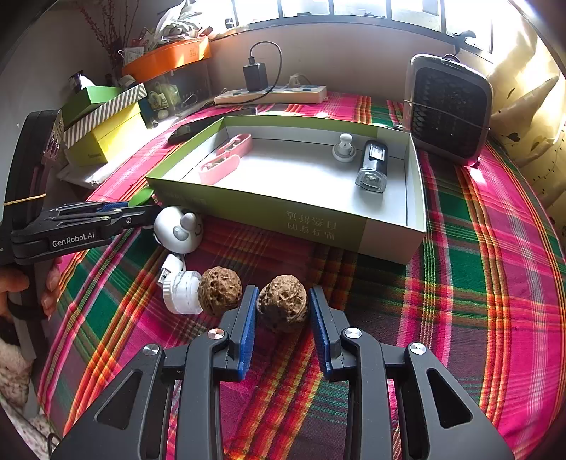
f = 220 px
Prompt: Say how far the surface at (170, 382) is from the surface at (313, 188). (Unit: mm) Tell me briefly.
Response: Roughly 179 millimeters.

Prompt: From where this photo was taken, how far away is the surface at (313, 188) (mm)? Tell me briefly.
Response: About 192 millimeters from the camera.

Prompt: How far does the surface at (287, 368) lie from the point of view of this shot (mm)? Tell me briefly.
Response: Roughly 103 millimeters.

Prompt: Is the surface at (170, 382) nearer to the camera than the surface at (314, 372), or the other way round? Tell me briefly.
Response: Should be the surface at (170, 382).

Prompt: What is the range offset of the surface at (171, 147) behind the surface at (253, 292) (mm)? Tell me briefly.
Response: 202 millimeters more distance.

Prompt: Determine the distance from the surface at (171, 147) to the surface at (287, 368). (Unit: mm) Tell me briefly.
Response: Best guess: 364 millimeters.

